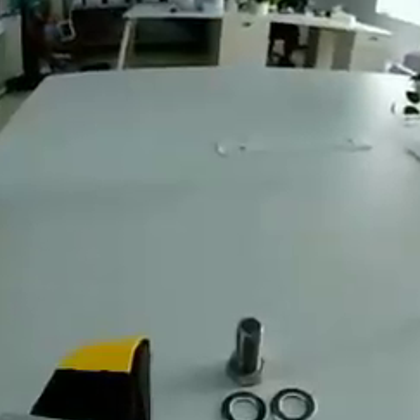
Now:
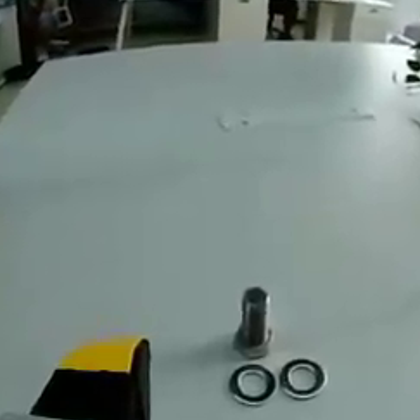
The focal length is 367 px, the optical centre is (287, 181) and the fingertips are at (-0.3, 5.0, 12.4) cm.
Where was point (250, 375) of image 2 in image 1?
[241, 402]
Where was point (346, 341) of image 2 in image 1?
[339, 370]
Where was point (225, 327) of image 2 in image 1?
[218, 354]
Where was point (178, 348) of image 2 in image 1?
[173, 370]
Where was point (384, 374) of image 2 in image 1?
[375, 403]
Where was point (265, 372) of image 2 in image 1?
[256, 399]
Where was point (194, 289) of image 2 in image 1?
[189, 314]
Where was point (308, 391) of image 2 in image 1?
[299, 419]
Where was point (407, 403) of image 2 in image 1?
out of view
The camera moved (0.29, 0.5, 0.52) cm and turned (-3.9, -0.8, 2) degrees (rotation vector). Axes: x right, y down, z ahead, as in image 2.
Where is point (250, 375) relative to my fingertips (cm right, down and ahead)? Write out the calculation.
In image 1: (241, 402)
Lens distortion: too large to triangulate
Estimated depth ≈ 25.9 cm
Right of the camera ≈ -2.9 cm
Down from the camera ≈ 15.2 cm
From the fingertips = (right, down, depth) - fingertips = (-2.9, 15.2, 25.9) - (-0.3, 5.0, 12.4) = (-2.6, 10.2, 13.5) cm
Between the fingers? no
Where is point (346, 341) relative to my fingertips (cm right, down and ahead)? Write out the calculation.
In image 1: (339, 370)
Lens distortion: too large to triangulate
Estimated depth ≈ 29.2 cm
Right of the camera ≈ 5.1 cm
Down from the camera ≈ 13.7 cm
From the fingertips = (right, down, depth) - fingertips = (5.1, 13.7, 29.2) - (-0.3, 5.0, 12.4) = (5.4, 8.7, 16.8) cm
Between the fingers? no
